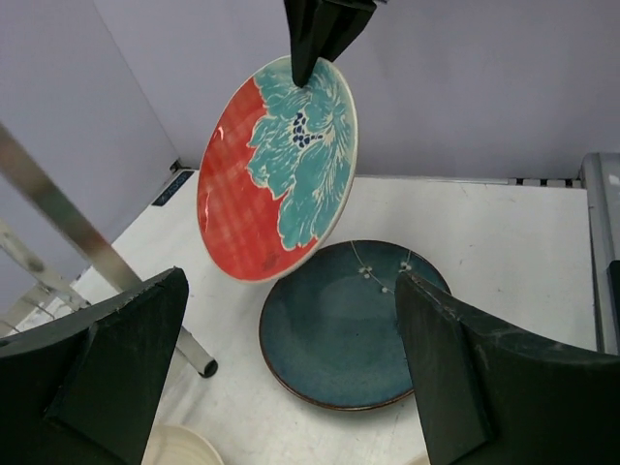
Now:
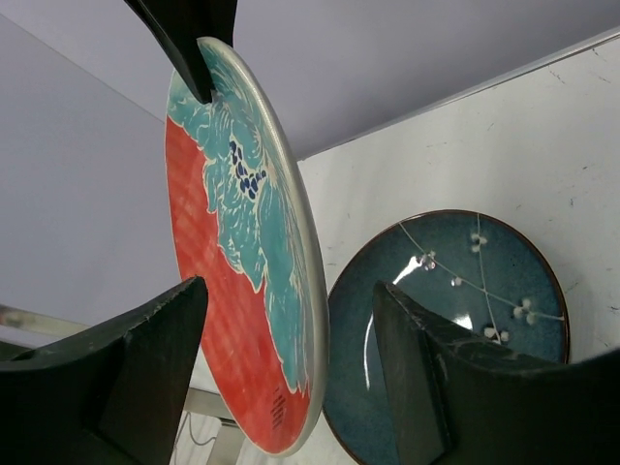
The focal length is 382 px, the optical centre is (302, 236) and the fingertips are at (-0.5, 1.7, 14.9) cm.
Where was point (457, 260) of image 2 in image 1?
[387, 276]
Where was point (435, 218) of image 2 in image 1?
[379, 245]
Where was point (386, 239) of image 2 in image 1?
[337, 250]
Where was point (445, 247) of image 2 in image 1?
[380, 266]
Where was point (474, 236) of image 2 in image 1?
[403, 264]
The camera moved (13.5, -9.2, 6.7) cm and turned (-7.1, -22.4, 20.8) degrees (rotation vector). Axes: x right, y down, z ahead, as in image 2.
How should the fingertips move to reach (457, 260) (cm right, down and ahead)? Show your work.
Same point in image 1: (387, 276)
Lens distortion: small
Without the rotation = (387, 276) rotated by (7.1, 22.4, -20.8) degrees = (567, 162)
Shift in x = 567 - 457 = 110 px
Pixels from centre = 567 - 302 = 265 px
Depth = (focal length * move right - pixels from centre * move ahead) / shift = (382 * 13.5 - 265 * 6.7) / 110 = (5157 - 1775.5) / 110 = 3381.5 / 110 = 30.7 cm
Right of the camera = (x - centre x) * depth / focal length = (457 - 302) * 30.7 / 382 = 12.5 cm
Down from the camera = (y - centre y) * depth / focal length = (260 - 236) * 30.7 / 382 = 1.9 cm
Offset = (right, down, depth) - fingertips = (12.5, 1.9, 30.7) - (-0.5, 1.7, 14.9) = (13.0, 0.2, 15.8) cm
Would the fingertips close on that exact spot? no
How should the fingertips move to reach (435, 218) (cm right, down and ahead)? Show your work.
Same point in image 1: (379, 245)
Lens distortion: small
Without the rotation = (379, 245) rotated by (7.1, 22.4, -20.8) degrees = (544, 131)
Shift in x = 544 - 435 = 109 px
Pixels from centre = 544 - 302 = 242 px
Depth = (focal length * move right - pixels from centre * move ahead) / shift = (382 * 13.5 - 242 * 6.7) / 109 = (5157 - 1621.4) / 109 = 3535.6 / 109 = 32.4 cm
Right of the camera = (x - centre x) * depth / focal length = (435 - 302) * 32.4 / 382 = 11.3 cm
Down from the camera = (y - centre y) * depth / focal length = (218 - 236) * 32.4 / 382 = -1.5 cm
Offset = (right, down, depth) - fingertips = (11.3, -1.5, 32.4) - (-0.5, 1.7, 14.9) = (11.8, -3.2, 17.5) cm
Would the fingertips close on that exact spot? no
